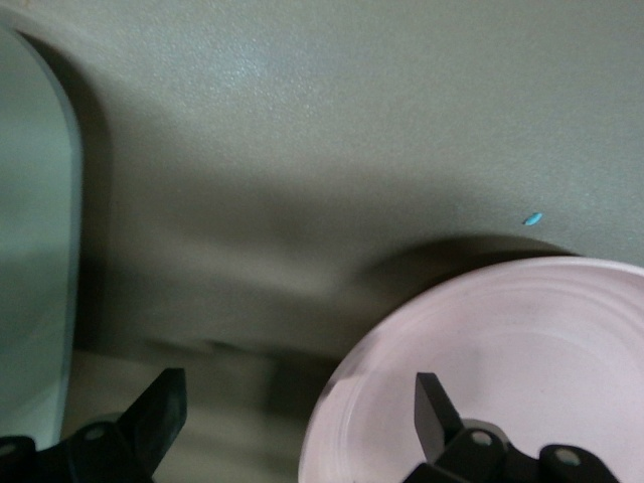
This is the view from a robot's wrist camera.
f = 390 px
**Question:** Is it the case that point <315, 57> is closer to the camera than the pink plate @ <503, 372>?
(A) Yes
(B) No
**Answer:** (A)

